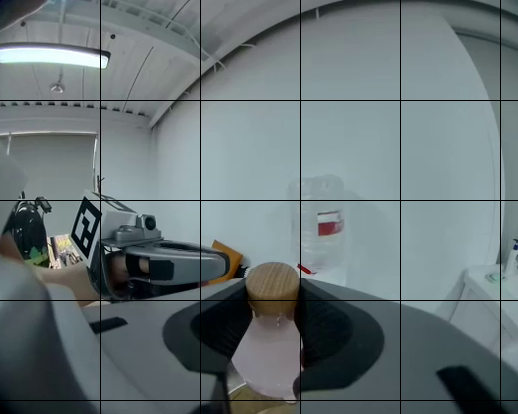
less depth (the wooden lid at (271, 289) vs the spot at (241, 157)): The wooden lid at (271, 289)
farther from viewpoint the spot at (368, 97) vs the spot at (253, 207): The spot at (253, 207)
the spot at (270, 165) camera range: 1052 mm
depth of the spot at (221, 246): 1401 mm
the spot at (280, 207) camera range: 1031 mm
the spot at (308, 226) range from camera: 640 mm
